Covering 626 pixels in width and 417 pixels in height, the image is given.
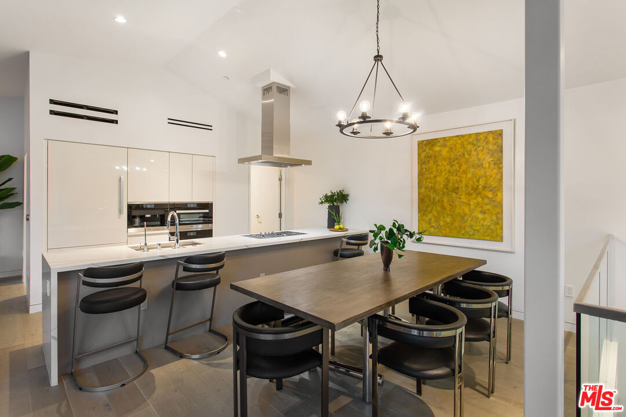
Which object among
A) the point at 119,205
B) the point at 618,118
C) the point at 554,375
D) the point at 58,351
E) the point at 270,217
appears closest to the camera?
the point at 554,375

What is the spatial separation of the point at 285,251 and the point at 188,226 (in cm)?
205

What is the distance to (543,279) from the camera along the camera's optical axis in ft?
4.10

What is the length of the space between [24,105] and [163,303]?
5087mm

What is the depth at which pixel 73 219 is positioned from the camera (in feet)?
13.5

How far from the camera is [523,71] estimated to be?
3.21m

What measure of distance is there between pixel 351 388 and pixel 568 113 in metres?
3.41

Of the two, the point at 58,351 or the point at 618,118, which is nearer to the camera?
the point at 58,351

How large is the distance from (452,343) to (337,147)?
4287mm

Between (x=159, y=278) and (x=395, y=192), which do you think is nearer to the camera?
(x=159, y=278)

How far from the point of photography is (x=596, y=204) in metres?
3.06

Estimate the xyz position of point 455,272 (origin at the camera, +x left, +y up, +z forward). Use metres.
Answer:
(-1.13, -0.51, 2.49)

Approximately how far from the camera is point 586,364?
1316mm

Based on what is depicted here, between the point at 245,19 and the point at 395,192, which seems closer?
the point at 245,19

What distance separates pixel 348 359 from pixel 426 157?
113 inches

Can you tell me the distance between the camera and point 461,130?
3.99 m

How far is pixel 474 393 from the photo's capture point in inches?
87.0

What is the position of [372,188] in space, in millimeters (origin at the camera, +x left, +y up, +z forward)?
(-950, 320, 5004)

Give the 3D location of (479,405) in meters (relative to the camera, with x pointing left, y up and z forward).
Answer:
(-1.10, -1.31, 2.07)

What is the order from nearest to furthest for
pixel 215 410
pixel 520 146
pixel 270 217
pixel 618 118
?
pixel 215 410 → pixel 618 118 → pixel 520 146 → pixel 270 217

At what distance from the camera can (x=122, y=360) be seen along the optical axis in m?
2.69

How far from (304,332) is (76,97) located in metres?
4.51

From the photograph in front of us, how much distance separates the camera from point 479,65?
3205 millimetres
